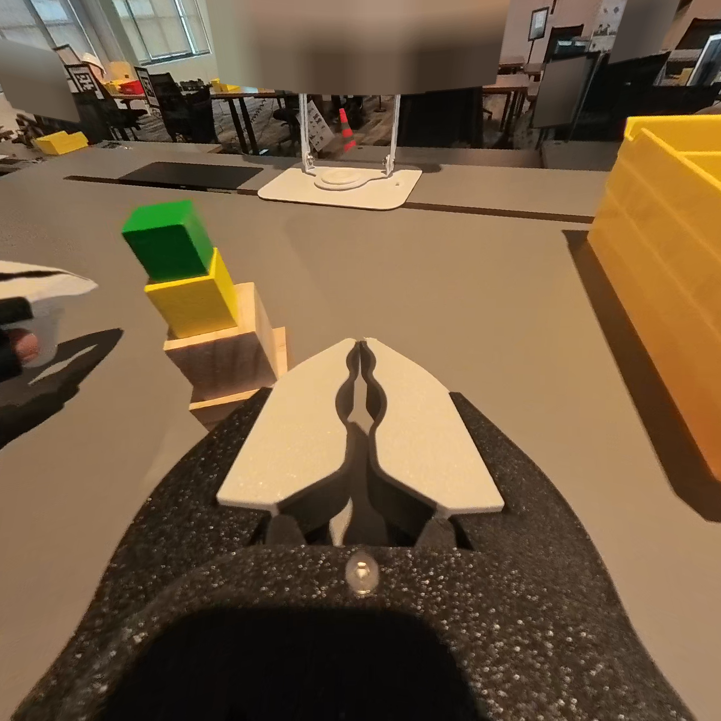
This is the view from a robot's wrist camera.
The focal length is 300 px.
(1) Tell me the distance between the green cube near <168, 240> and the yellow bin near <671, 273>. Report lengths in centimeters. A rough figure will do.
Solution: Approximately 29 cm
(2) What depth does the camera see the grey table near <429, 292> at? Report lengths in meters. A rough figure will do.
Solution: Approximately 0.28 m
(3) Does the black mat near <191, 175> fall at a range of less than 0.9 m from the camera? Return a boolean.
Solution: True
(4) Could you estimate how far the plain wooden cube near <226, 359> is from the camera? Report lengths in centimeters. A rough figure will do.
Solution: Approximately 14 cm
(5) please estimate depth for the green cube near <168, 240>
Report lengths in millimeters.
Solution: Approximately 102 mm
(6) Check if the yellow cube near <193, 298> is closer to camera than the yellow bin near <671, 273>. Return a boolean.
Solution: True
